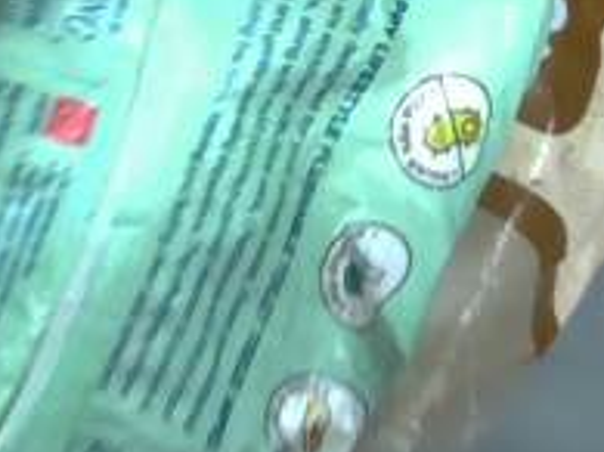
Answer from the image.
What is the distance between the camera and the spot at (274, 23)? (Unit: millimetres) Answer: approx. 114 millimetres
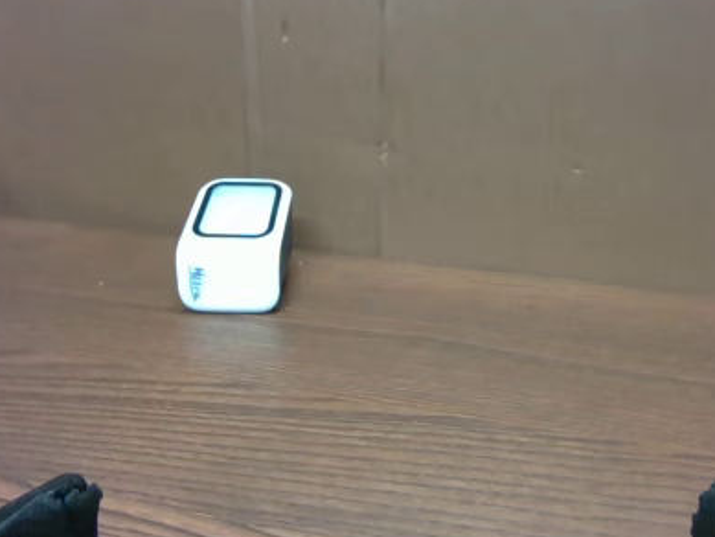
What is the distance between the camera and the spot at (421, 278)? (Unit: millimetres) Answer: approx. 609 millimetres
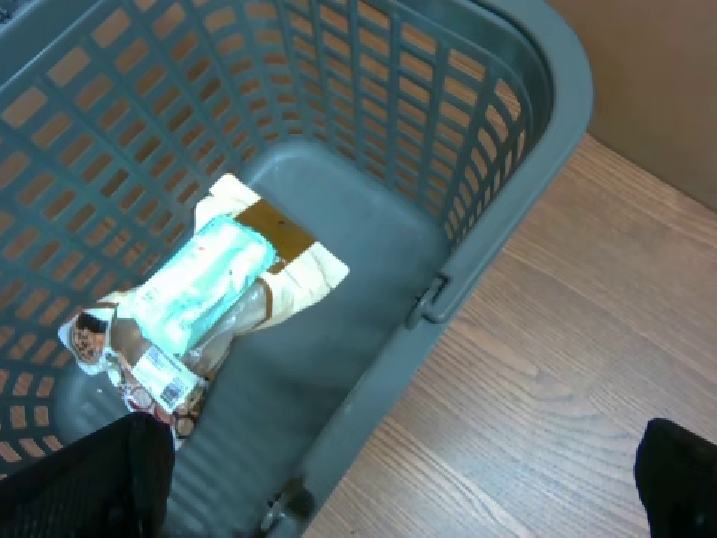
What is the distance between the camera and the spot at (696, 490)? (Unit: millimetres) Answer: approx. 73 millimetres
